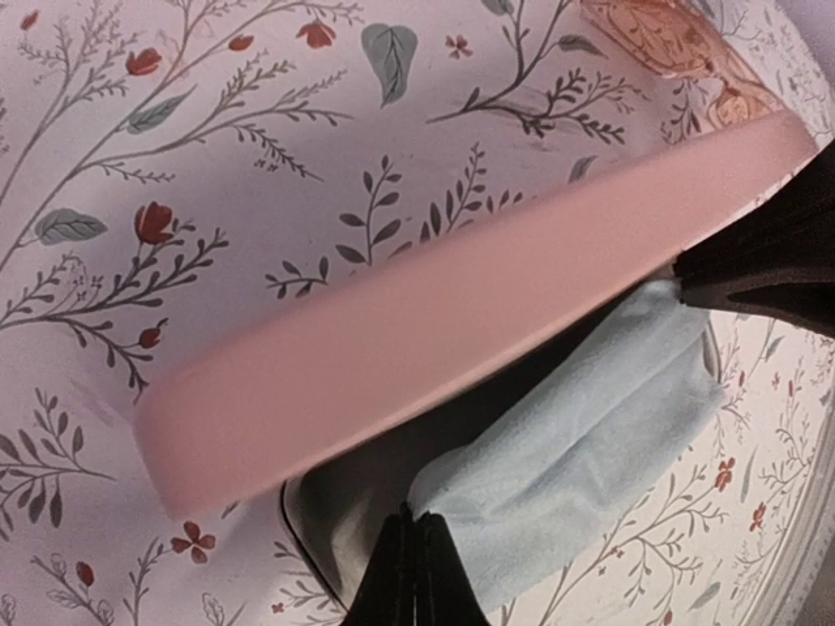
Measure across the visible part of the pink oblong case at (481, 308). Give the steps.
True size ≈ 1.3 cm
Edge pixels: (447, 239), (509, 363)
Apparent size = √((509 - 447)² + (363 - 239)²) = 139 px
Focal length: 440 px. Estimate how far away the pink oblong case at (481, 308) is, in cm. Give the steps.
Depth = focal length × true size / apparent size = 440 × 1.3 / 139 = 4.1 cm
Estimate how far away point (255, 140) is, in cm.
11.4
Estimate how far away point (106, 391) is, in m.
0.097
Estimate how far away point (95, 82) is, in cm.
9.9
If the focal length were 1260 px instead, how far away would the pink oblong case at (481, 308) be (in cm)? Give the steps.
Depth = focal length × true size / apparent size = 1260 × 1.3 / 139 = 11.8 cm
